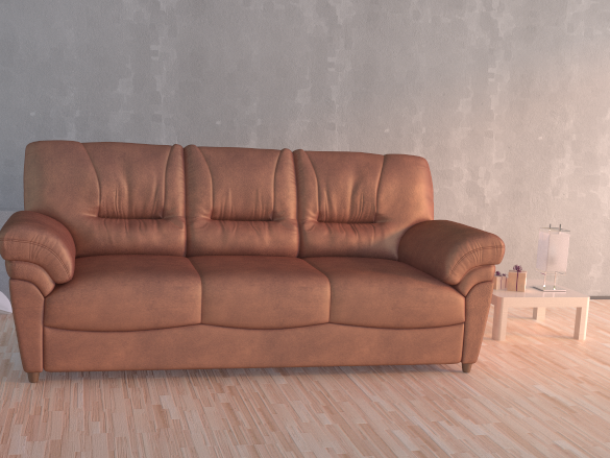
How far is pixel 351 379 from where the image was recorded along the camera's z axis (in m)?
4.05

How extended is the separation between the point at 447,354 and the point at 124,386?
1448mm

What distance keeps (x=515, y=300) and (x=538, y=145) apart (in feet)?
4.99

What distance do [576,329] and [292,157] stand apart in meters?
1.83

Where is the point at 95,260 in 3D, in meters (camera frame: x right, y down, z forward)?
(-0.94, 0.14, 4.19)

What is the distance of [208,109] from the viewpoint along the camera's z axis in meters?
5.53

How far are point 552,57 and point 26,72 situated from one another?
10.6 ft

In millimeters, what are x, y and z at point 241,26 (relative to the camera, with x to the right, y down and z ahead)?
(-371, -1179, 5511)

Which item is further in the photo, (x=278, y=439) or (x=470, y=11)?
(x=470, y=11)

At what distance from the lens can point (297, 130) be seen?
5668 millimetres

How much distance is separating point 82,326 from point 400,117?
2754 millimetres

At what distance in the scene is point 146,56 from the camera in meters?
5.41

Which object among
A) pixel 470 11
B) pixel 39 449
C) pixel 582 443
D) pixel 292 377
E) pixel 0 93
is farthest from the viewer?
pixel 470 11

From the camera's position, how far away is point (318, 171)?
15.5 feet

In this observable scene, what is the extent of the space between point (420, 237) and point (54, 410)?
1.97 meters

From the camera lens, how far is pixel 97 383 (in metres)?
3.83

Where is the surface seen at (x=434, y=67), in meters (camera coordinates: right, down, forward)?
(0.81, -1.00, 5.82)

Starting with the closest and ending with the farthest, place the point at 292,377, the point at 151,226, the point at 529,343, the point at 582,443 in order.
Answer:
the point at 582,443, the point at 292,377, the point at 151,226, the point at 529,343

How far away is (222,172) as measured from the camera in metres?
4.58

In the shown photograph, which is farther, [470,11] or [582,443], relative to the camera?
[470,11]

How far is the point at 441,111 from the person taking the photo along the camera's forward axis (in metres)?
5.86

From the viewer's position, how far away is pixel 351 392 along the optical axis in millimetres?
3850

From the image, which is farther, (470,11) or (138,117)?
(470,11)
